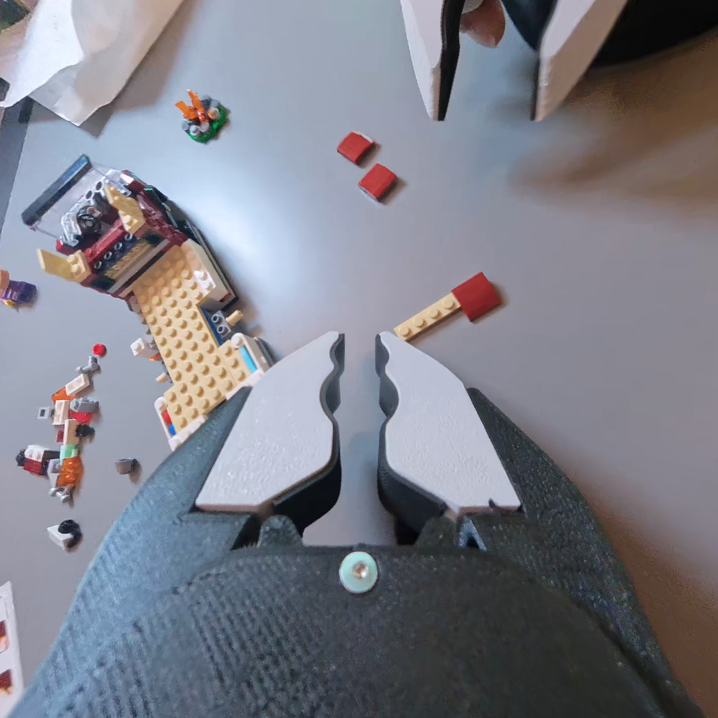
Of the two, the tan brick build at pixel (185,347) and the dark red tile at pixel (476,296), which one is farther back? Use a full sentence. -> Of the tan brick build at pixel (185,347) and the dark red tile at pixel (476,296), the one with the larger depth is the tan brick build.
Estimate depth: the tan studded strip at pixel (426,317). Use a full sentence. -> The estimated depth of the tan studded strip at pixel (426,317) from the camera is 151 mm.
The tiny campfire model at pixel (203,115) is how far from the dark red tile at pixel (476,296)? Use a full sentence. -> The distance of the dark red tile at pixel (476,296) from the tiny campfire model at pixel (203,115) is about 227 mm.
